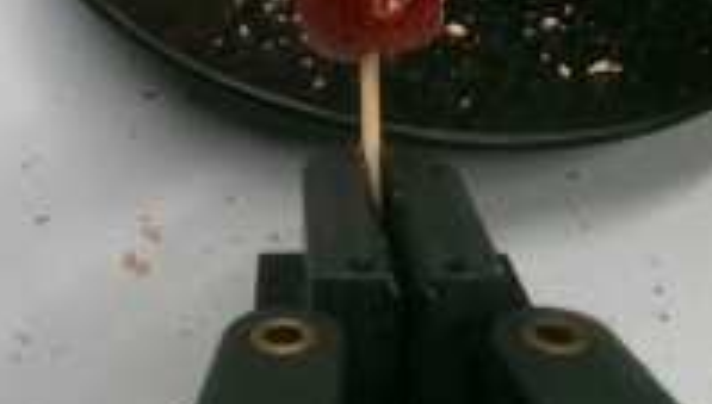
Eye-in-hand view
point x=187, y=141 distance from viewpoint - 6.7 inches
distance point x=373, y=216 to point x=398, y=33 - 0.9 inches
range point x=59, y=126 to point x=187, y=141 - 1.1 inches
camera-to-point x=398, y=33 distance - 3.5 inches
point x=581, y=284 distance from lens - 6.4 inches
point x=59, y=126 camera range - 6.6 inches
